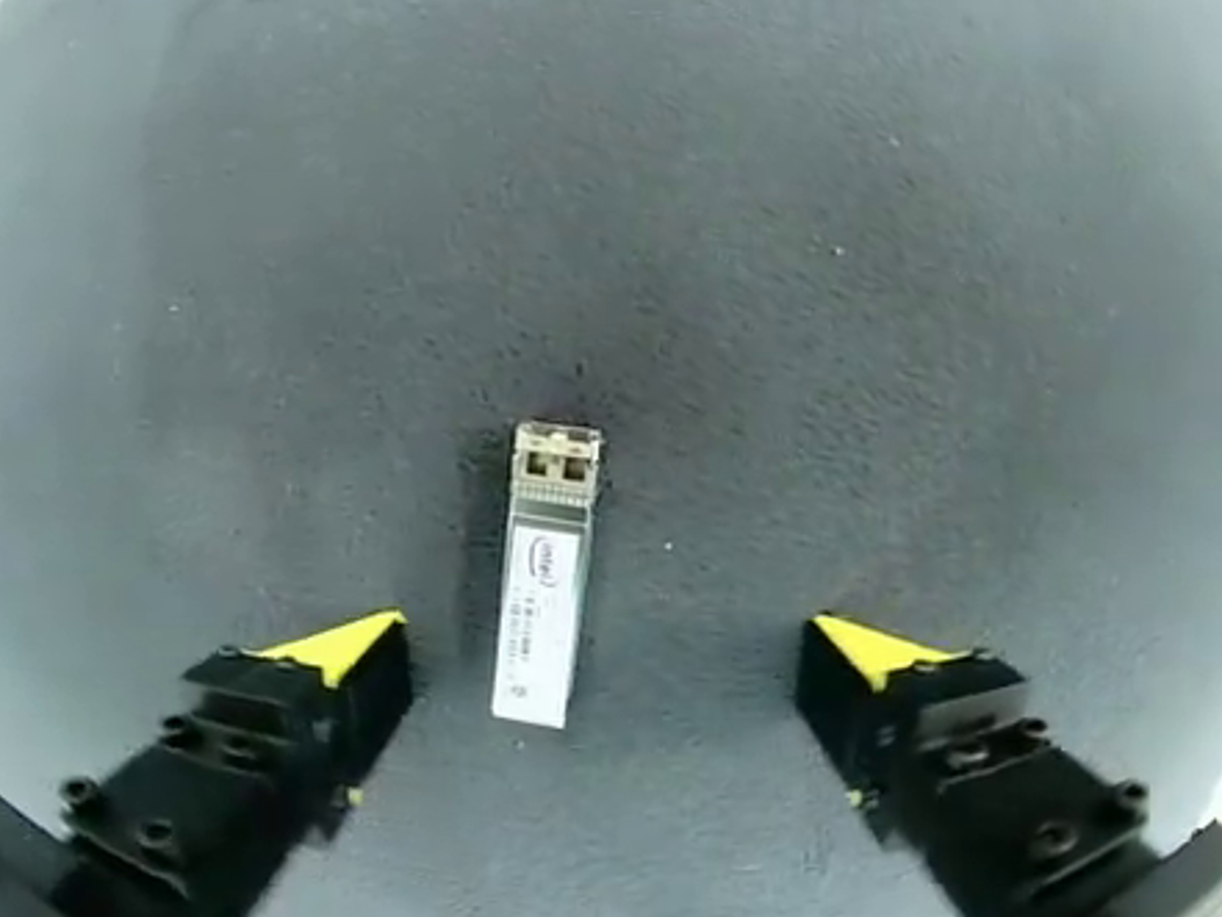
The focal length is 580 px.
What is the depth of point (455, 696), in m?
0.107
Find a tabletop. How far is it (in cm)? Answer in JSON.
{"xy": [854, 178], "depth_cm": 10.3}
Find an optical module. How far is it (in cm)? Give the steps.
Location: (544, 613)
Opposite edges: (503, 569), (585, 579)
Span in pixels = √((585 − 503)² + (579 − 569)²) = 83 px
Actual span ≈ 1.4 cm
Distance from the camera = focal length × actual span / span in pixels = 580 × 1.4 / 83 = 9.8 cm
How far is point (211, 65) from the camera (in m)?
0.113
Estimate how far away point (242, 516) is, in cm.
11.1
